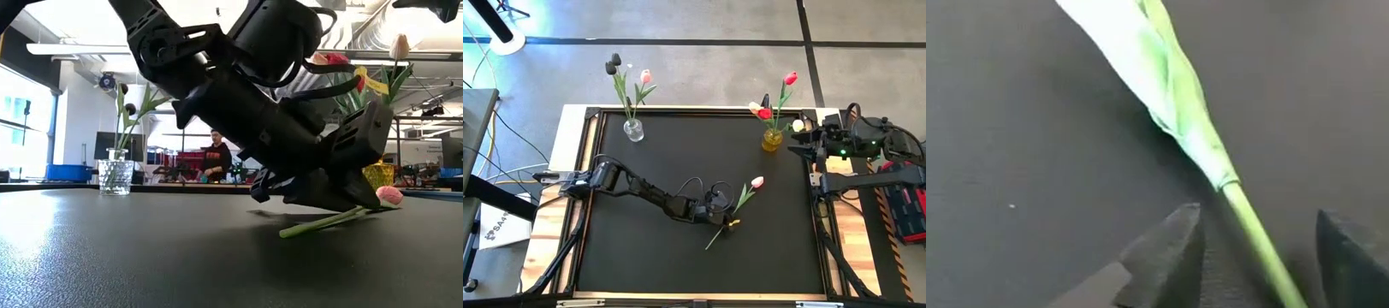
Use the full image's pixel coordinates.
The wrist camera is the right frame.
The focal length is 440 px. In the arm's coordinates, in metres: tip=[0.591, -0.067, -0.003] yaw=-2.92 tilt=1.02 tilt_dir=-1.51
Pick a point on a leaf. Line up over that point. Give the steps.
Leaf: pixel (1127, 34)
Spot straight below the gripper: (1265, 228)
Gap right in the image ≈ -0.040 m
Gap up in the image ≈ 0.039 m
Image right, in the arm's axes = (cos(yaw), sin(yaw)) = (cos(-2.92), sin(-2.92)) = (-0.976, -0.220)
Image up, in the arm's axes = (-sin(yaw), cos(yaw)) = (0.220, -0.976)
Move = gap right · image right + gap up · image up = -0.040 · (-0.976, -0.220) + 0.039 · (0.220, -0.976) = (0.048, -0.029) m
Target = tip + move = (0.591, -0.067) + (0.048, -0.029) = (0.639, -0.096) m
Length of the move = √(0.048² + (-0.029)²) = 0.056 m
Lined up already (within 0.02 m)? 0.056 ≥ 0.02, so no
